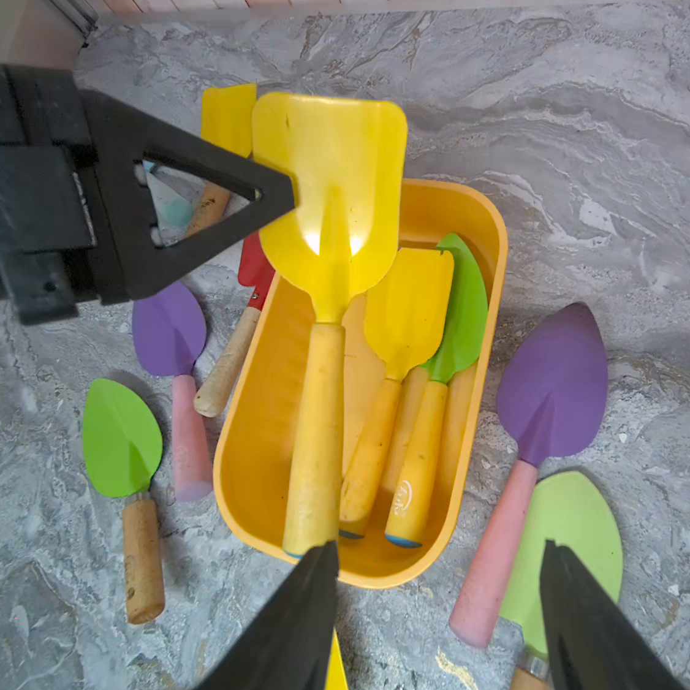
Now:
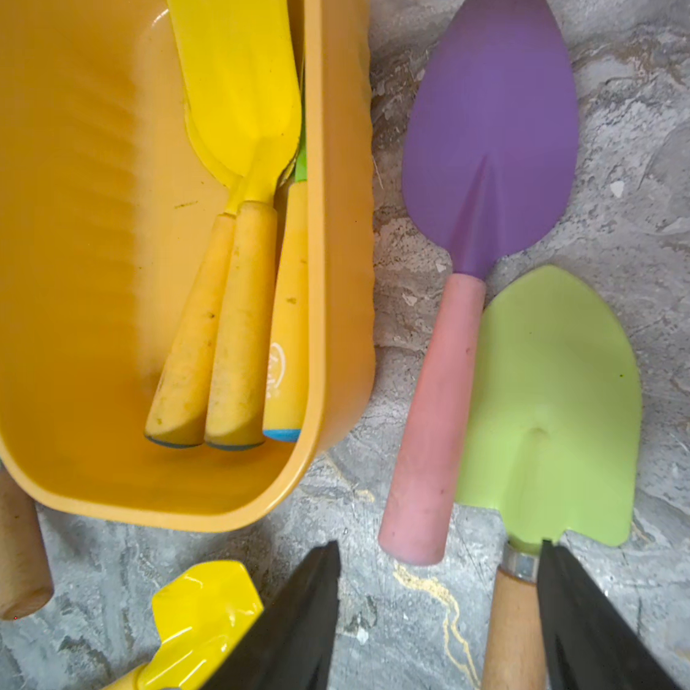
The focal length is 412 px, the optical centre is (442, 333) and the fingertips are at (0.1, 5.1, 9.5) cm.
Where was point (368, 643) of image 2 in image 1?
out of view
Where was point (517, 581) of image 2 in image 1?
[530, 676]
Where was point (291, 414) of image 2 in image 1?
[412, 526]
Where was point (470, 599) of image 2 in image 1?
[488, 689]
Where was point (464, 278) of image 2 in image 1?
[527, 465]
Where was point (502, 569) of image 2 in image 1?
[520, 667]
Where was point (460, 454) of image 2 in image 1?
[509, 578]
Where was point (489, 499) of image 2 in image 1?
[516, 615]
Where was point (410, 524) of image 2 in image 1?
[475, 616]
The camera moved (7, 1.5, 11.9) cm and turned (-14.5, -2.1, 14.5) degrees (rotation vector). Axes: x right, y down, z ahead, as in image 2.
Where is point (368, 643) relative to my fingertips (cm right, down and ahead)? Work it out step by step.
In image 1: out of view, so can't triangulate
Depth by eye ≈ 19.5 cm
Right of the camera ≈ -3.5 cm
Down from the camera ≈ 13.7 cm
Offset = (right, down, depth) - fingertips = (-3.5, 13.7, 19.5) - (0.1, 5.1, 9.5) = (-3.6, 8.6, 10.0) cm
Between the fingers? no
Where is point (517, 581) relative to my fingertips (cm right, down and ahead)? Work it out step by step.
In image 1: (530, 676)
Lens distortion: small, but non-square pixels can throw off triangulation
Depth by eye ≈ 15.6 cm
Right of the camera ≈ 2.9 cm
Down from the camera ≈ 8.8 cm
Offset = (right, down, depth) - fingertips = (2.9, 8.8, 15.6) - (0.1, 5.1, 9.5) = (2.8, 3.7, 6.1) cm
Between the fingers? no
